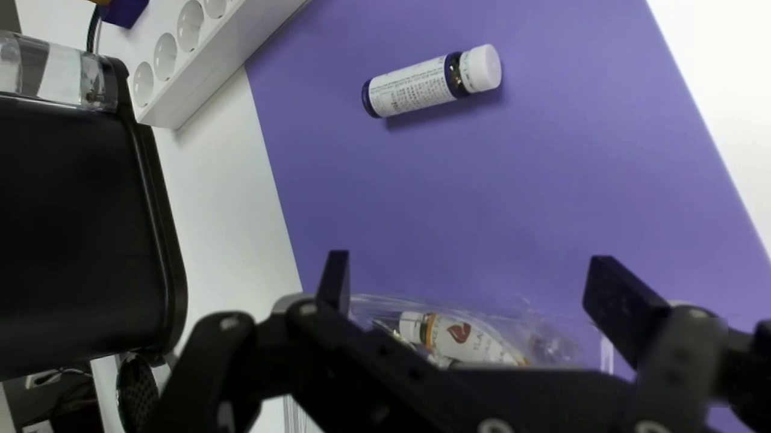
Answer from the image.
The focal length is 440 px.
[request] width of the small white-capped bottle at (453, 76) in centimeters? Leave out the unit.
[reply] 2.4
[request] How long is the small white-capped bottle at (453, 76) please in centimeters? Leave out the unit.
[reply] 8.1
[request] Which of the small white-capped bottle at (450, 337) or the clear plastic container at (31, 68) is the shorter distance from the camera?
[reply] small white-capped bottle
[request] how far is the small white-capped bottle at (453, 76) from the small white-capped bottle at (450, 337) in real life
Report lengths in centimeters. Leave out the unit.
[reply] 13.6
